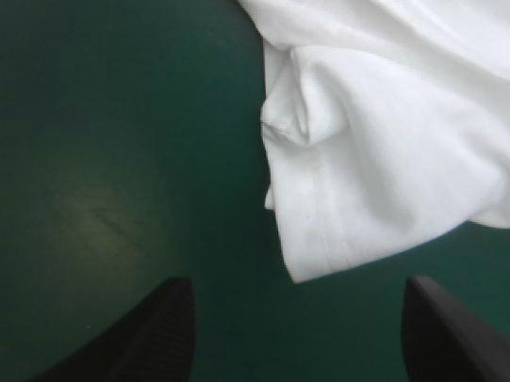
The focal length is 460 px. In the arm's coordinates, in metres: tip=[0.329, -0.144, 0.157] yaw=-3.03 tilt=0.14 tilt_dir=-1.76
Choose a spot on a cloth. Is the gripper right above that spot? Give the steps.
Cloth: pixel (428, 107)
Going straight down, the gripper lands at: (294, 230)
Error right in the image ≈ 0.054 m
Error up in the image ≈ 0.045 m
Image right, in the arm's axes = (cos(yaw), sin(yaw)) = (cos(-3.03), sin(-3.03)) = (-0.994, -0.111)
Image up, in the arm's axes = (-sin(yaw), cos(yaw)) = (0.111, -0.994)
Move = error right × image right + error up × image up = 0.054 × (-0.994, -0.111) + 0.045 × (0.111, -0.994) = (-0.049, -0.051) m
New position = tip + move = (0.329, -0.144) + (-0.049, -0.051) = (0.280, -0.195) m
Distance to move = √((-0.049)² + (-0.051)²) = 0.071 m
Lined up (within 0.02 m)? 0.071 ≥ 0.02, so no
